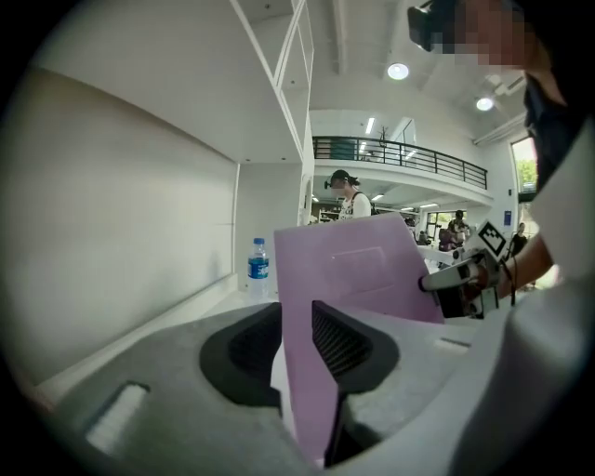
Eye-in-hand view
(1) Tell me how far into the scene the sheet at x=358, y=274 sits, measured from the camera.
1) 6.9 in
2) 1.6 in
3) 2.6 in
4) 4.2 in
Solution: 1
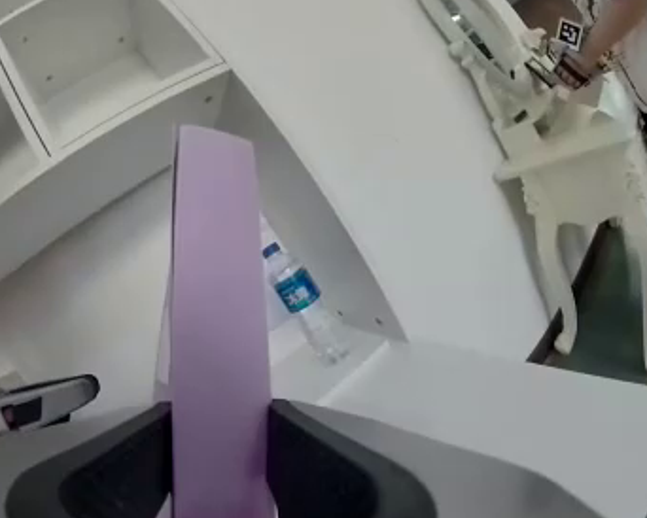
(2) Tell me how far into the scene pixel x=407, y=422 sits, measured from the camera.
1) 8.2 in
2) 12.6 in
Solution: 2
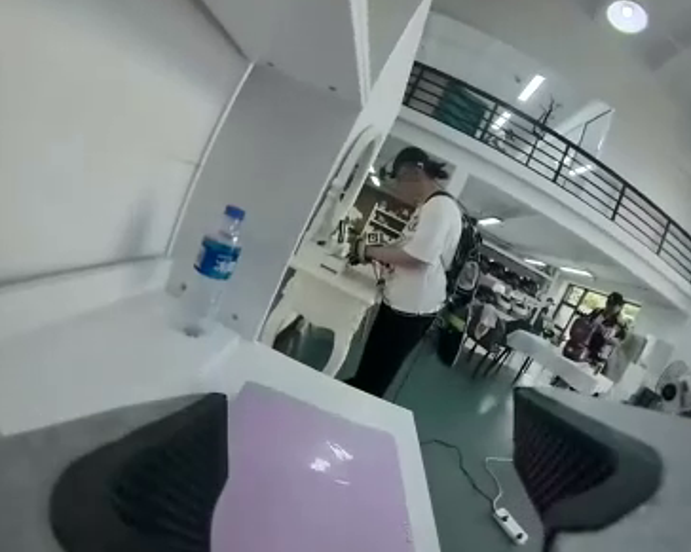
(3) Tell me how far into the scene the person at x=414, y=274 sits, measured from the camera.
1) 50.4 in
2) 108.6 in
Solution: 1
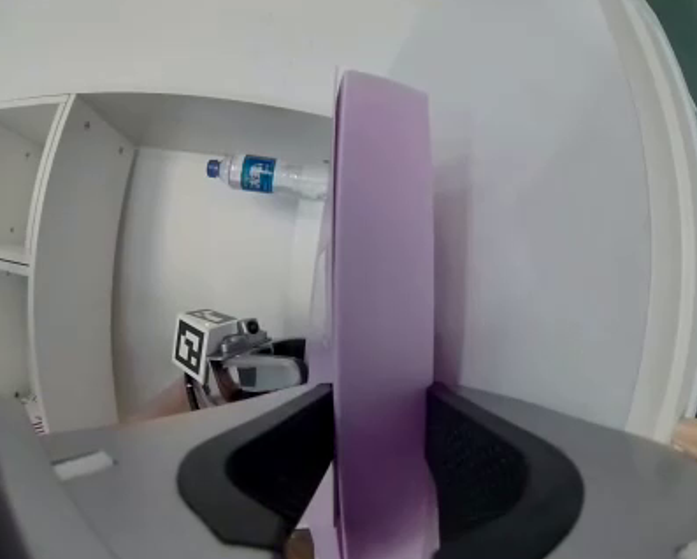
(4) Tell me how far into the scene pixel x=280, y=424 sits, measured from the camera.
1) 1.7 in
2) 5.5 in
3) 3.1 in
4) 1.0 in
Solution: 3
